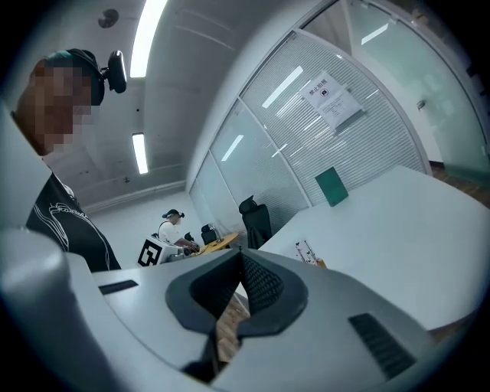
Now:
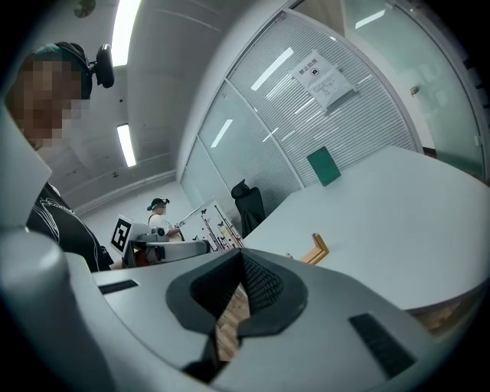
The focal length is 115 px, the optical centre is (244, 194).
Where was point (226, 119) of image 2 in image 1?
[237, 134]
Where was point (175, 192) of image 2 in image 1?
[184, 202]
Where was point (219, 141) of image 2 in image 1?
[229, 155]
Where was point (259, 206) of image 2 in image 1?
[266, 223]
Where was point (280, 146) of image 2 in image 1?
[288, 163]
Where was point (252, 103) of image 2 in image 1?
[262, 121]
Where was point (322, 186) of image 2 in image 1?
[330, 206]
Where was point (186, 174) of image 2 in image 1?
[195, 185]
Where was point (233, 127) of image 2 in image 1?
[243, 142]
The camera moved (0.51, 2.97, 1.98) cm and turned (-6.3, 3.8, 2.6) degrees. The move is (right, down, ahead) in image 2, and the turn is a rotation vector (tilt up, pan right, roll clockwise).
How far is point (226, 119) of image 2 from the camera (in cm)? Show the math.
Match in image 1: (237, 134)
Lens distortion: too large to triangulate
Depth by eye ≈ 142.4 cm
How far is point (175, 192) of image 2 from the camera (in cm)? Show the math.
Match in image 1: (184, 202)
Lens distortion: too large to triangulate
Depth by eye ≈ 355.9 cm
